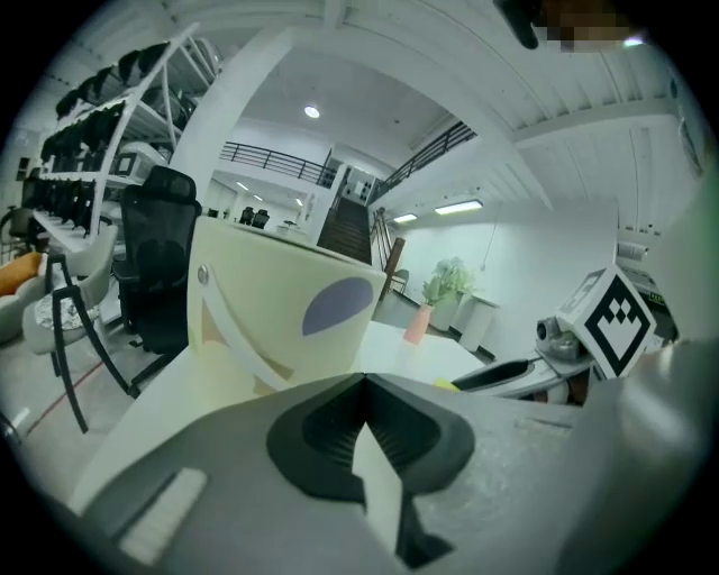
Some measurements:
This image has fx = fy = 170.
How far is the point at x=456, y=161 from me, looking through this camera? Use metres. -> Around 1.93 meters
What's the camera's distance to the point at x=334, y=157? Use metres. -> Around 5.01 meters
Distance of the point at x=330, y=289 from the lens? Use metres. -> Around 0.09 meters
Distance between the point at x=309, y=137 and the point at x=330, y=289 please
Use metres. -> Around 7.09 meters
What distance is the point at x=291, y=186 from the camera at? Use metres. -> Around 4.75 meters
Please give distance of the point at x=291, y=186 from the point at x=421, y=344. Use metres. -> Around 6.01 meters
Range to the point at x=421, y=344? Use metres. -> Around 0.52 meters
Can you tell how far the point at x=492, y=323 is from the camera? Use metres. -> Around 2.10 meters
